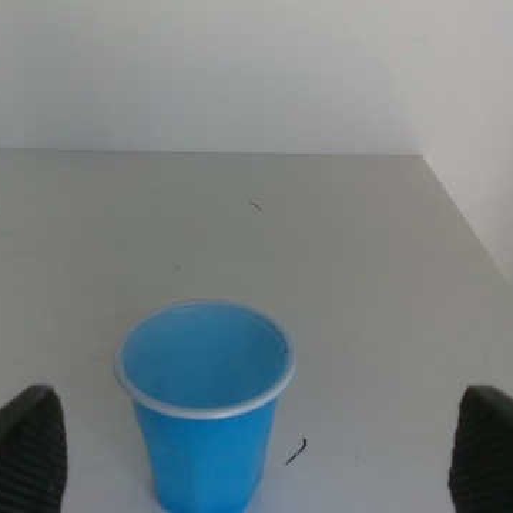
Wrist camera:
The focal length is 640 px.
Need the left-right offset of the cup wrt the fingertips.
0.7 inches to the left.
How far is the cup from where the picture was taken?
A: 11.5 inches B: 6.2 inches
A
